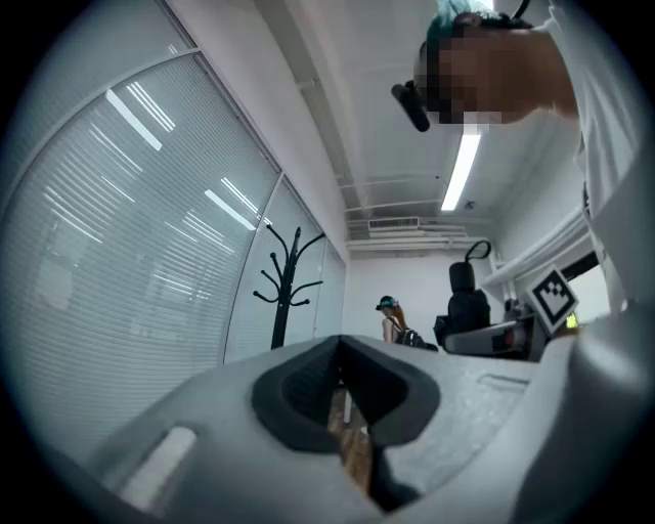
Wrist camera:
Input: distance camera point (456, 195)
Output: 156.0 cm.
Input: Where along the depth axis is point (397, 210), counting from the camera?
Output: 281.7 cm.
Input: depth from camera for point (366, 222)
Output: 298.1 cm.
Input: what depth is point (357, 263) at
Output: 315.2 cm.
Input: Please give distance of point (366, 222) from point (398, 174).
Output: 109.5 cm.
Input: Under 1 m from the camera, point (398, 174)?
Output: Nope.
